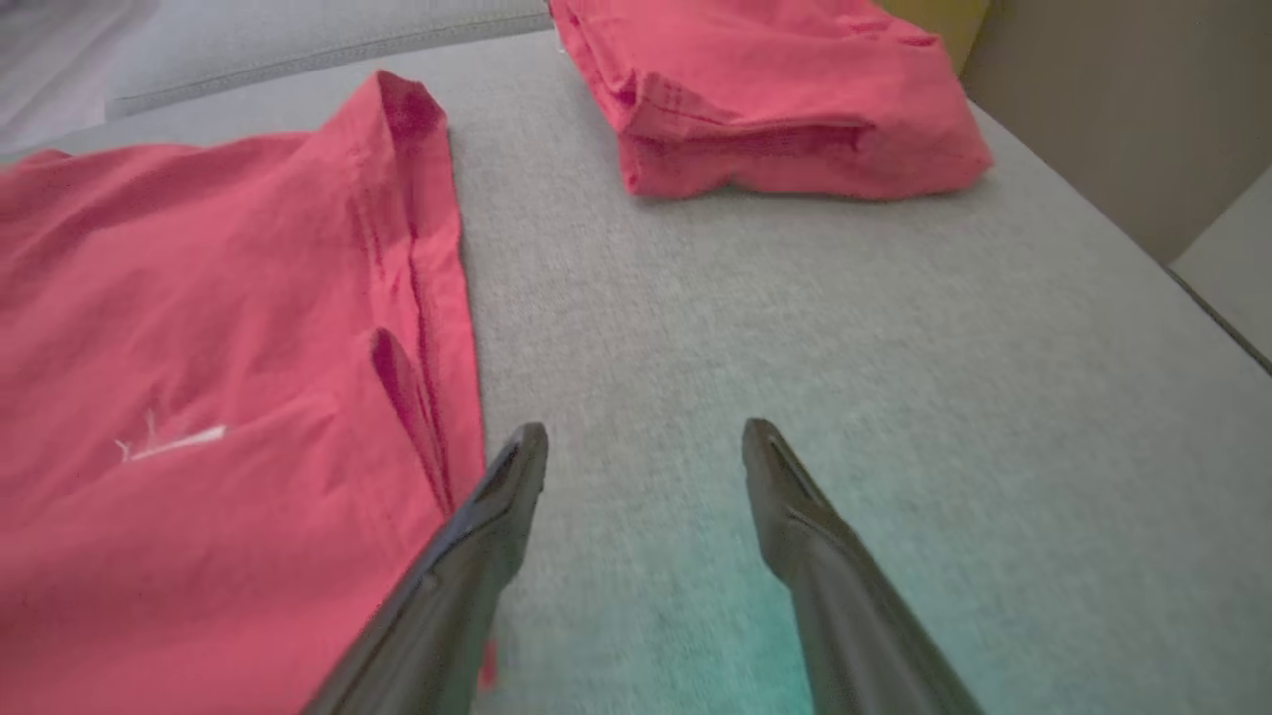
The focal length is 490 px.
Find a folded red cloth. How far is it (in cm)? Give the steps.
Position in the image: (786, 89)
Opposite edges: (595, 99), (965, 99)
Size in pixels = 965 − 595 = 370 px
Physical size ≈ 14.4 cm
Distance from the camera = focal length × physical size ÷ size in pixels = 490 × 14.4 ÷ 370 = 19.1 cm
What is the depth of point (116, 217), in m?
0.18
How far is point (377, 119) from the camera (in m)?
0.17
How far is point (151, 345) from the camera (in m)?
0.14
